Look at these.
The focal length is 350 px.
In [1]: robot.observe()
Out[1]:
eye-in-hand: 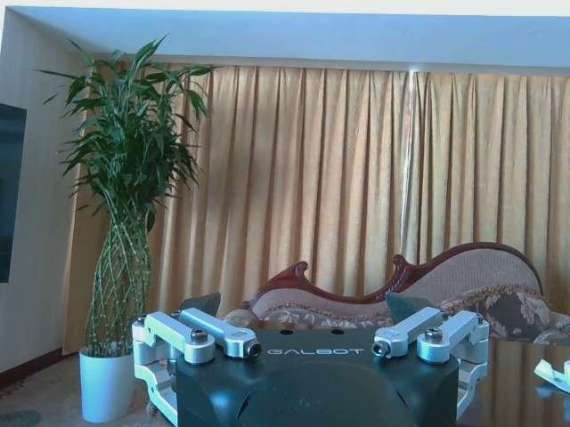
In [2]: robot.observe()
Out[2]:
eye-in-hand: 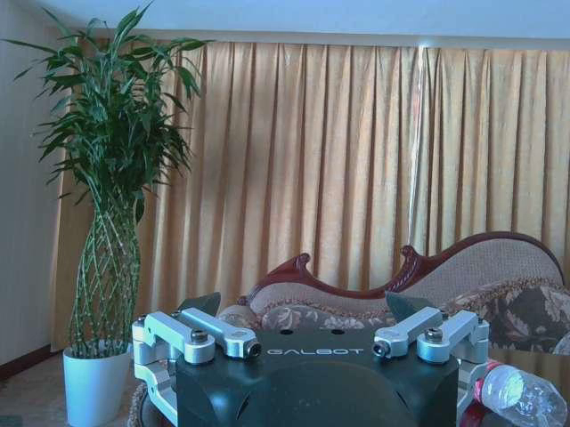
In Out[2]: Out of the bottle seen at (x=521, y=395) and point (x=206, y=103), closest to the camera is the bottle seen at (x=521, y=395).
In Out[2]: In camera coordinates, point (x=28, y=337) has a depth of 2.31 m.
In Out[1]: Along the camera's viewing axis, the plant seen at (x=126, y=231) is 1.95 m out.
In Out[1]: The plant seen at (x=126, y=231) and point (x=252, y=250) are 0.96 m apart.
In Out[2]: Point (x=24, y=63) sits 2.16 m from the camera.
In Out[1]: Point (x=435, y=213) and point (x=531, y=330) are 1.10 m apart.
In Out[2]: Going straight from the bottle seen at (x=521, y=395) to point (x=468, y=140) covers 2.38 m.
